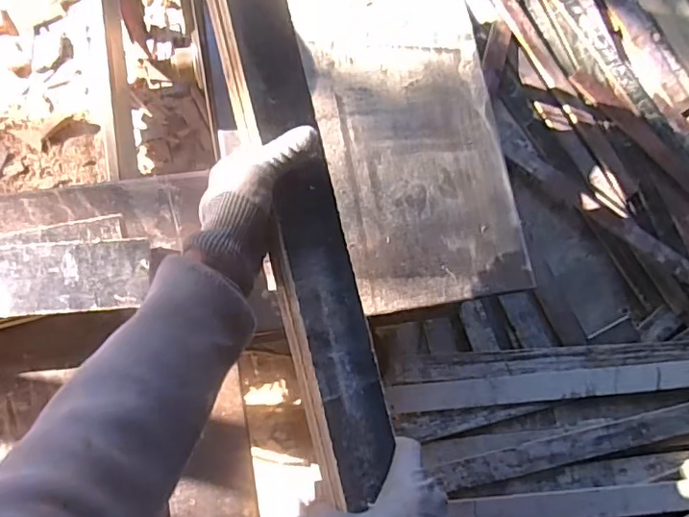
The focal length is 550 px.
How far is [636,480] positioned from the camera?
1.417 metres

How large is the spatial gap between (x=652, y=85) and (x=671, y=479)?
1125 mm

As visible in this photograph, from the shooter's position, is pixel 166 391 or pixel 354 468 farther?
pixel 354 468

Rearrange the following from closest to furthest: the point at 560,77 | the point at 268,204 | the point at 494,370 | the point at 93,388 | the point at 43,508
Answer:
the point at 43,508 → the point at 93,388 → the point at 268,204 → the point at 494,370 → the point at 560,77

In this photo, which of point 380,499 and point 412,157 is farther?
point 412,157

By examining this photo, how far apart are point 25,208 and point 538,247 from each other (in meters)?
1.284

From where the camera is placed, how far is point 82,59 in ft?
2.495

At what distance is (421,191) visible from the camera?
0.762 m

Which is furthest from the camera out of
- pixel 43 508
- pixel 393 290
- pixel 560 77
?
pixel 560 77

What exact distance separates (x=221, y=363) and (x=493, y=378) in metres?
1.143

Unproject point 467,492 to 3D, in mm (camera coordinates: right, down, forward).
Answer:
(282, 548, 1306)

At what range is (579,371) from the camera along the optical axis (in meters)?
1.465

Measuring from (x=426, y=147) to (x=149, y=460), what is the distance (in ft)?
1.879

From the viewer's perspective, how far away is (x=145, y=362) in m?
0.360

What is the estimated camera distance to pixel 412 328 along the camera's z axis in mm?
1403

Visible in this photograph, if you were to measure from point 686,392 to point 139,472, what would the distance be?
5.305ft

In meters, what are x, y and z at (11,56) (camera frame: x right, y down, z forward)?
(-0.478, -0.288, 0.759)

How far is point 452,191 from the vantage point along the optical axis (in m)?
0.770

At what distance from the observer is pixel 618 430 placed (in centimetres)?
143.8

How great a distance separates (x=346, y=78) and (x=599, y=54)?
1201mm

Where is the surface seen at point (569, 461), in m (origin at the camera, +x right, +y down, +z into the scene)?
(0.547, 0.502, 1.393)

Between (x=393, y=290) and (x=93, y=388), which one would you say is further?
(x=393, y=290)

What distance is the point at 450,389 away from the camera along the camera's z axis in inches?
55.09
